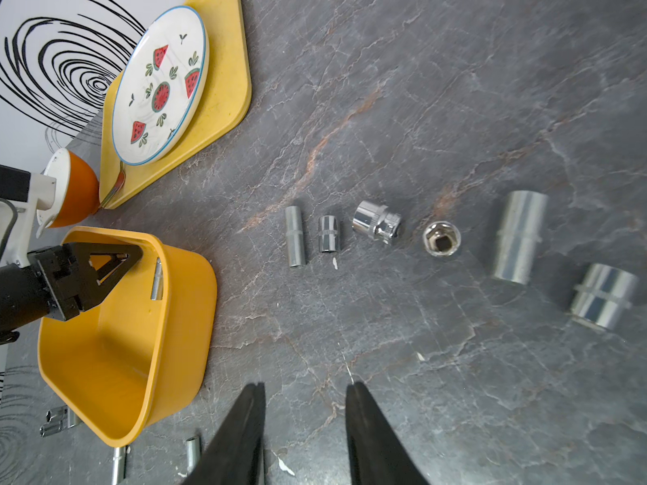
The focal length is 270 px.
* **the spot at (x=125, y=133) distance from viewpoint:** 38.0 cm.
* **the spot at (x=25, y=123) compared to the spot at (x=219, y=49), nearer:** The spot at (x=219, y=49).
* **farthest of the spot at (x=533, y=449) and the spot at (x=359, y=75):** The spot at (x=359, y=75).
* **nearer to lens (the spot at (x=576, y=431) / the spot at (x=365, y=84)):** The spot at (x=576, y=431).
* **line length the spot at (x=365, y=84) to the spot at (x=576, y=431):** 24.2 cm.
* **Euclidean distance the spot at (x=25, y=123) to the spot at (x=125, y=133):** 33.8 cm.
